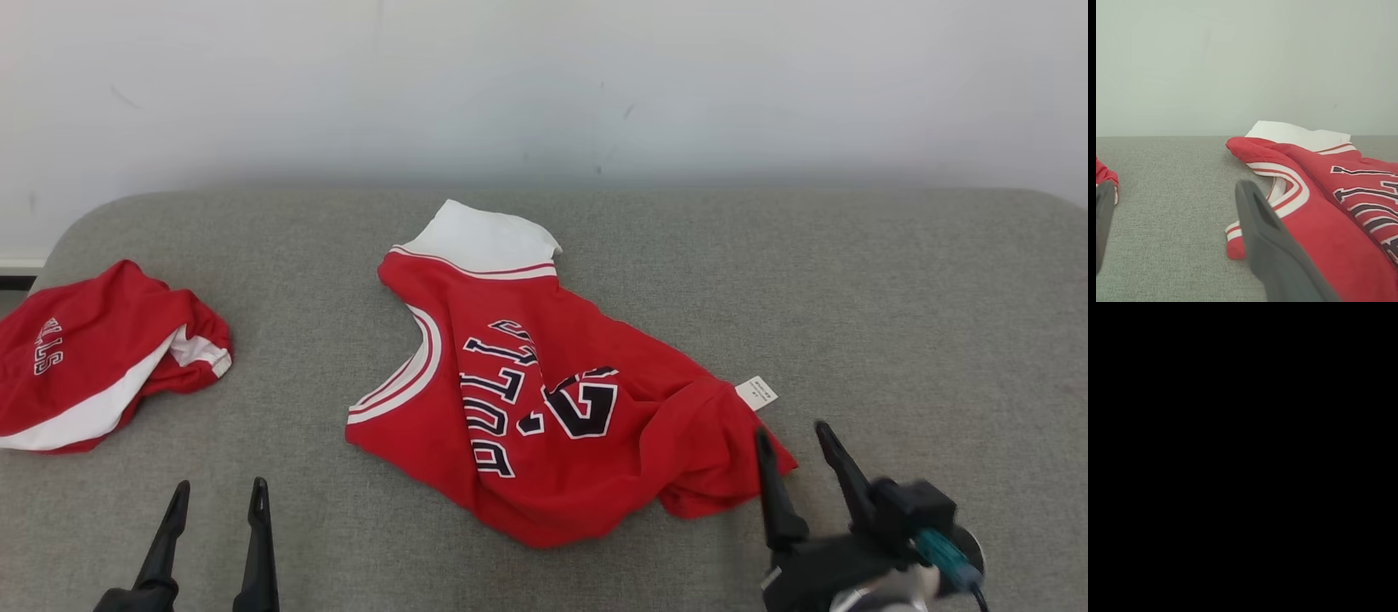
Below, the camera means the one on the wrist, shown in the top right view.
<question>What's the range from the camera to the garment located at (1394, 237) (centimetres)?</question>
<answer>23.6 centimetres</answer>
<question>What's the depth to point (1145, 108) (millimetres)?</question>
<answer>628 millimetres</answer>
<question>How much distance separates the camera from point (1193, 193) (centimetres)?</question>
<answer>33.0 centimetres</answer>
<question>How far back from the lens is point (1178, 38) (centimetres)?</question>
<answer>58.6 centimetres</answer>
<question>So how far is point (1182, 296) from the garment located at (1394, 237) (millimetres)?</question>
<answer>161 millimetres</answer>
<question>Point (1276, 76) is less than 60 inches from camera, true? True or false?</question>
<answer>true</answer>
